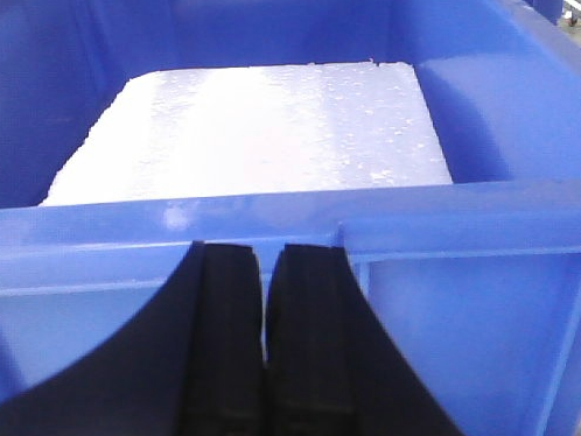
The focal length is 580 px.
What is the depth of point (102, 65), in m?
0.610
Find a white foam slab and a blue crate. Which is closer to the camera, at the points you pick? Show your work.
White foam slab: pixel (252, 131), depth ~ 41.0 cm
Blue crate: pixel (239, 219), depth ~ 16.1 cm
Depths: 16.1 < 41.0
Closer: blue crate
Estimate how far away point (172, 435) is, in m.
0.064
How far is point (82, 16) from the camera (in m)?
0.578
